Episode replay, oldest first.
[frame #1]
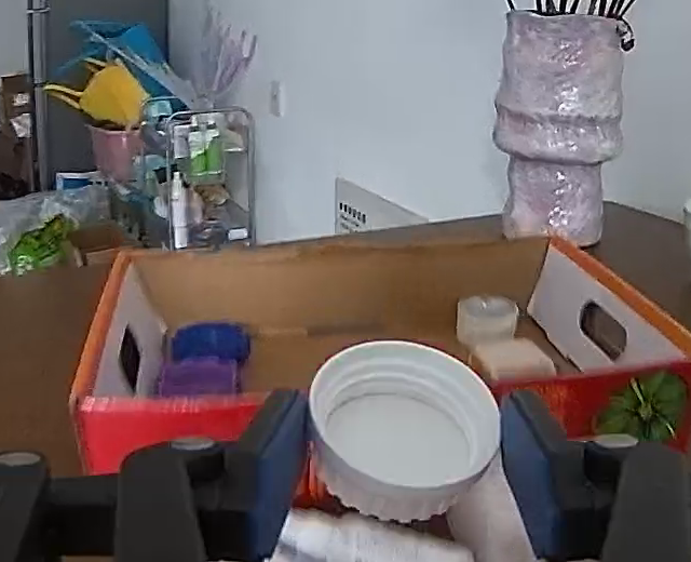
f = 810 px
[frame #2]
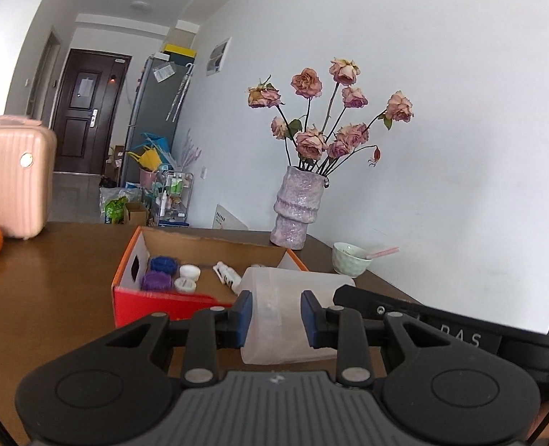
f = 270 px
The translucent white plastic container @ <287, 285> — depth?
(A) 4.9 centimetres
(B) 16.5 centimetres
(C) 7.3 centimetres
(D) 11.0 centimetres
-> B
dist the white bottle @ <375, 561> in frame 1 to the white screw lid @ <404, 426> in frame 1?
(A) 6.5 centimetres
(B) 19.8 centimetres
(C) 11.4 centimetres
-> B
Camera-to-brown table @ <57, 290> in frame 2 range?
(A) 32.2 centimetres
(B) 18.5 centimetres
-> A
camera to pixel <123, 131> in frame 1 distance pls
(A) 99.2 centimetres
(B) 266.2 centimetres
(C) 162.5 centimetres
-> B
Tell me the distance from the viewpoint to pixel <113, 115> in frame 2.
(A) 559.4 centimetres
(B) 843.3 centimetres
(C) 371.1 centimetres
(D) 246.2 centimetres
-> C
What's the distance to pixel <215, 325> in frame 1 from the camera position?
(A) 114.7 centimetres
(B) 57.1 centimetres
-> B
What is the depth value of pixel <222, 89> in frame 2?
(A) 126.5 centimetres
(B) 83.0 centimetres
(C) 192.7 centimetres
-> C
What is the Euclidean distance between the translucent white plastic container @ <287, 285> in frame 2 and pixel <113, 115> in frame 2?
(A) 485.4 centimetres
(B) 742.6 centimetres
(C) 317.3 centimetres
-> A
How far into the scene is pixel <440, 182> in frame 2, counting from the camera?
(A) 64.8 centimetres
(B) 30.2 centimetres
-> A
